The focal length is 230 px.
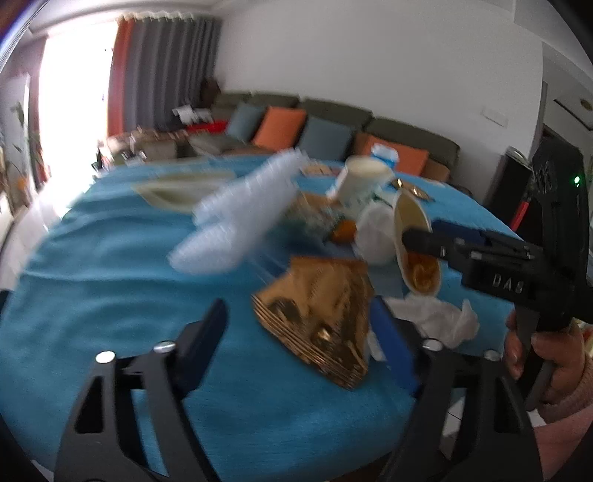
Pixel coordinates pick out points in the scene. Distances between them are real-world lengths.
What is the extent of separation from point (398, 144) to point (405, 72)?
667mm

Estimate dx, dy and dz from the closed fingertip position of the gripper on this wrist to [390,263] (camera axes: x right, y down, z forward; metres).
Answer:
(0.083, -0.015, 0.061)

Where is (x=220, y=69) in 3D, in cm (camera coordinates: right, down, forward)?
(-109.1, -240.4, 240.4)

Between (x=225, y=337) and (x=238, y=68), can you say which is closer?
(x=225, y=337)

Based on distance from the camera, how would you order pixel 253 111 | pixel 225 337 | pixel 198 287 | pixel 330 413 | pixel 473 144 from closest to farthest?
pixel 330 413
pixel 225 337
pixel 198 287
pixel 473 144
pixel 253 111

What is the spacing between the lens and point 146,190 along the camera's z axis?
0.226 m

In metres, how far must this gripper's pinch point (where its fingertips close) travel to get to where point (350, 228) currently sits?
0.104

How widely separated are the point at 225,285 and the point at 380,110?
5.755 feet

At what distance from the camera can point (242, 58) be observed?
6.892 ft

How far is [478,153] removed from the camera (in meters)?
1.067

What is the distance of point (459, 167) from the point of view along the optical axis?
1193mm

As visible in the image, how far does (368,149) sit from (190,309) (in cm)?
140.3

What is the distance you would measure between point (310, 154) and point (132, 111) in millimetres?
2568

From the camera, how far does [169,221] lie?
18.4cm

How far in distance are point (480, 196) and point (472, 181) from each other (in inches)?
4.70

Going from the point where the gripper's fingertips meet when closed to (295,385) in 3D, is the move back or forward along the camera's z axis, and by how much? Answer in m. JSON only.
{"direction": "back", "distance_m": 0.039}

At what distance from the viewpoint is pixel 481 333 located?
13.0cm

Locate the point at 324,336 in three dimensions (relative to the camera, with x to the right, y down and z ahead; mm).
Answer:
(14, 51, 115)

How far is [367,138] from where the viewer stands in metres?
1.316

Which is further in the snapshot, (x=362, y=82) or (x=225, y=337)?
(x=362, y=82)

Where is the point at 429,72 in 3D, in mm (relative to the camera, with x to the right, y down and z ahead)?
(916, -1167, 1062)

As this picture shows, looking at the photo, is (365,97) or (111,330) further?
(365,97)

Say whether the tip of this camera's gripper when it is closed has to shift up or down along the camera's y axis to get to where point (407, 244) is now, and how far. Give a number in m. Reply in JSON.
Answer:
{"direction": "up", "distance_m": 0.032}

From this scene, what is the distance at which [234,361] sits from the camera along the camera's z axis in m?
0.096

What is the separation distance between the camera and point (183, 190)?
0.243 m

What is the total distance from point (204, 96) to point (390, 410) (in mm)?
3386

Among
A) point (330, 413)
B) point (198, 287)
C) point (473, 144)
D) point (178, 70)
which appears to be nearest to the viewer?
point (330, 413)
